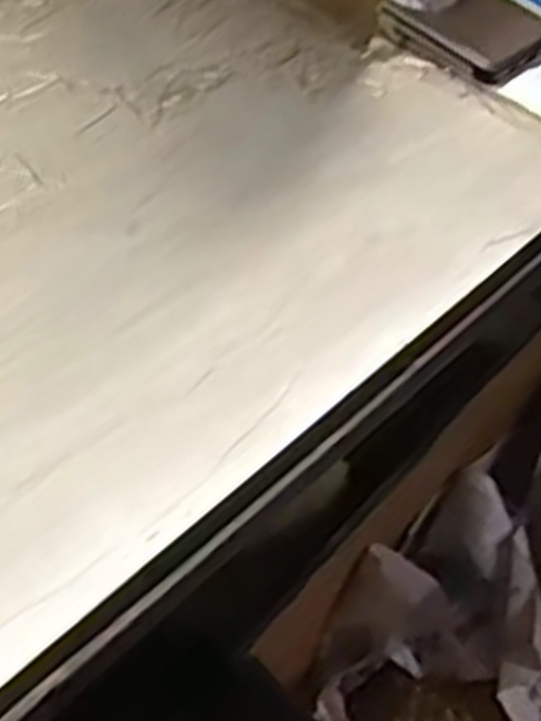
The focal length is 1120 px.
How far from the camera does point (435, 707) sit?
91.2 centimetres

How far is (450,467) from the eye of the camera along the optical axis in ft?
3.216

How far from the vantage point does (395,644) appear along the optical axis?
0.943 metres

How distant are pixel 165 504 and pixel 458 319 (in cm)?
17.9

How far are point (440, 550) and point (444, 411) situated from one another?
279 millimetres

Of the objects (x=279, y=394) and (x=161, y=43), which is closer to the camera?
(x=279, y=394)

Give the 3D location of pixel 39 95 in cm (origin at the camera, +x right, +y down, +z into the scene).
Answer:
(-13.1, -15.0, 62.0)

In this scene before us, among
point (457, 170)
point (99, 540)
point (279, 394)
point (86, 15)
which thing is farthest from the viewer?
point (86, 15)

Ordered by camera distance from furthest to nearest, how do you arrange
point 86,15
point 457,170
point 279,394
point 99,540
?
point 86,15 → point 457,170 → point 279,394 → point 99,540

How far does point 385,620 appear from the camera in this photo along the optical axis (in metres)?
0.921

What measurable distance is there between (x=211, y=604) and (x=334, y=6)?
0.478m

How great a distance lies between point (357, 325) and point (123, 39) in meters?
0.256

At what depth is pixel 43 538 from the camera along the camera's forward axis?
1.420ft

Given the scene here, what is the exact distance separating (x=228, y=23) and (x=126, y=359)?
28.4 cm

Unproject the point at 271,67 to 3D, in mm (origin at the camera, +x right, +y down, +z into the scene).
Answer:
(1, -176, 660)

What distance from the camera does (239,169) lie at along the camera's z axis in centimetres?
58.6

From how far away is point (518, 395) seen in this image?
107.3 centimetres

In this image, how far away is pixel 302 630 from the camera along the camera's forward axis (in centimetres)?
93.5

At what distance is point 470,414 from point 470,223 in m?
0.531

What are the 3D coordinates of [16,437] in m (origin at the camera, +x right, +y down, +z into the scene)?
(-0.104, 0.031, 0.462)

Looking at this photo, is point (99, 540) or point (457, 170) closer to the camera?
point (99, 540)

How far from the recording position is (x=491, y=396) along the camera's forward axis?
107.6cm
